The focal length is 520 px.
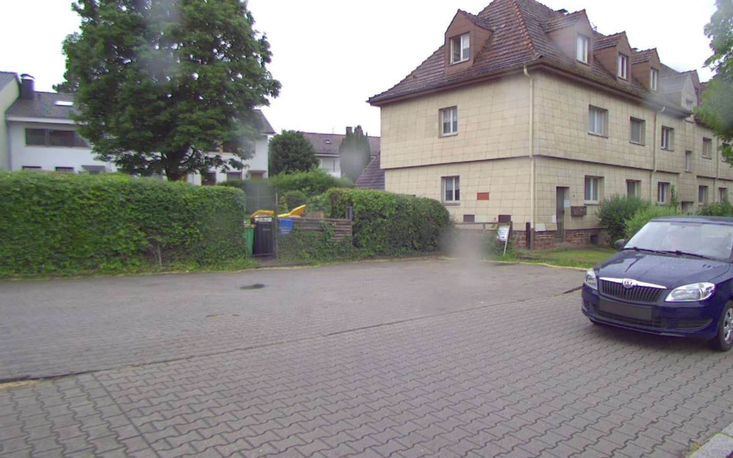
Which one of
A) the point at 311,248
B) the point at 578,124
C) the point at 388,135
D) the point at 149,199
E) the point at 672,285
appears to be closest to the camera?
the point at 672,285

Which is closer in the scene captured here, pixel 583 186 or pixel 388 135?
pixel 583 186

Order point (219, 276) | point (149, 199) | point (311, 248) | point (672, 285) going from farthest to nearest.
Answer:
1. point (311, 248)
2. point (149, 199)
3. point (219, 276)
4. point (672, 285)

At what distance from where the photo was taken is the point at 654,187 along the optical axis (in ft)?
77.5

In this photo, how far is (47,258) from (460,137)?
46.1ft

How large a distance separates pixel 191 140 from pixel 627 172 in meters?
20.6

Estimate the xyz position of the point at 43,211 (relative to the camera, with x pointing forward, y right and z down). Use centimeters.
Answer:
(1094, -650, -34)

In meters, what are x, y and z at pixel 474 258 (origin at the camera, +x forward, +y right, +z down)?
(16.76, 3.54, 0.91)

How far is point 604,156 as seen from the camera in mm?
20202

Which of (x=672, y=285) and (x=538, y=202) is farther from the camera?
(x=538, y=202)

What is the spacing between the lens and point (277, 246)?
1421 cm

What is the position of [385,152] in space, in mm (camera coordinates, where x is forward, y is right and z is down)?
(23417, 868, -3326)

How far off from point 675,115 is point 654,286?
2356 centimetres

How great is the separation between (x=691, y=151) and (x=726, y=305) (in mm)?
26045

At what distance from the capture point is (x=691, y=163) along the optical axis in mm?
27052

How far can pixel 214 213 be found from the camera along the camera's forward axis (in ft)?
43.0

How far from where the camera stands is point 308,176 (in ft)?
91.3

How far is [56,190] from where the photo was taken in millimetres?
11154

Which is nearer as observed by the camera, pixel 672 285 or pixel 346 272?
pixel 672 285

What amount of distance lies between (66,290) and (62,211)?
8.50 ft

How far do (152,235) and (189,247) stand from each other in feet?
2.86

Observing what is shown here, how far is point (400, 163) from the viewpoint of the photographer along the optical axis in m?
22.6

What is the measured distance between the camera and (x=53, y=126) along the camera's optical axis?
3934 cm
